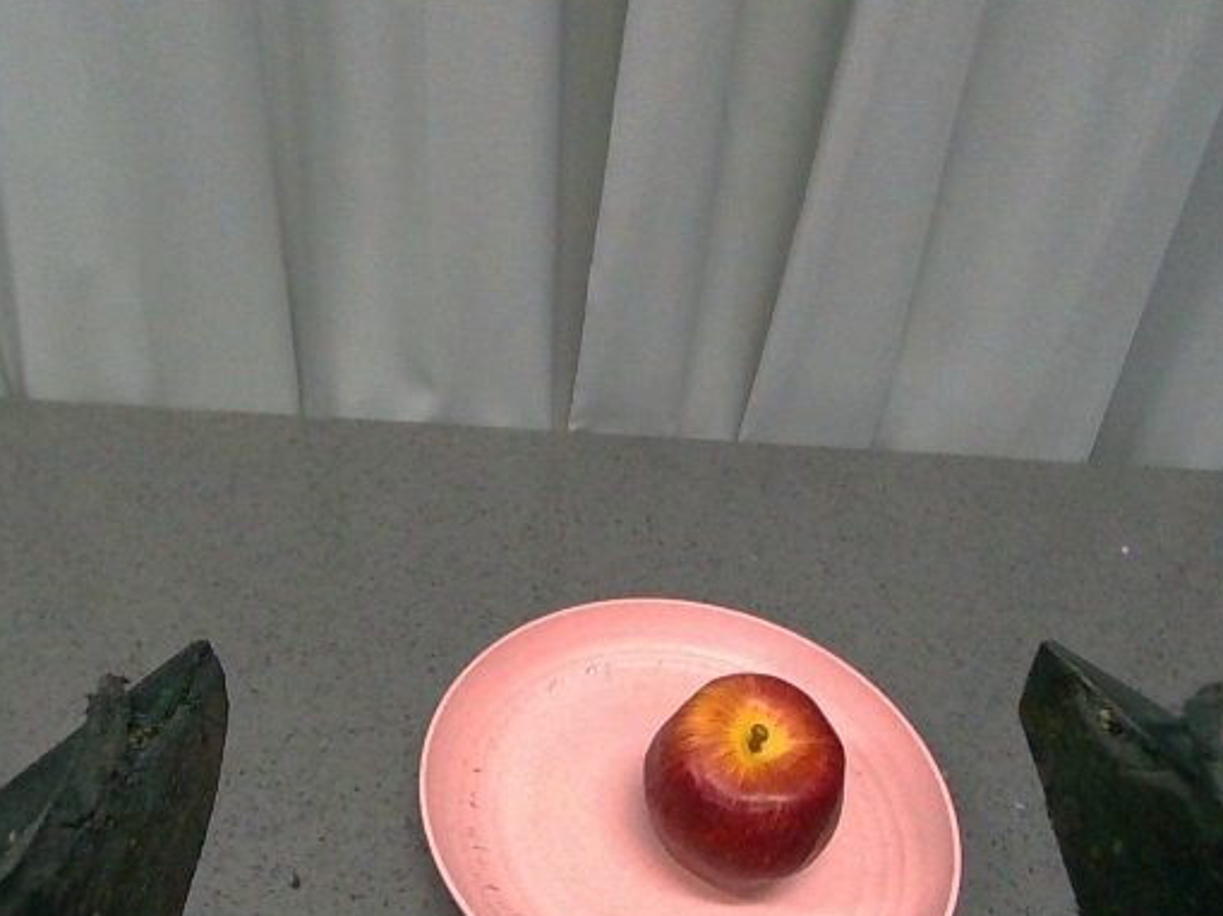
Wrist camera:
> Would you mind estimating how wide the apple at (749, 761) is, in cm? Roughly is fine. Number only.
8
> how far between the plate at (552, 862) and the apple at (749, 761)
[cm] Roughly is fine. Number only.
10
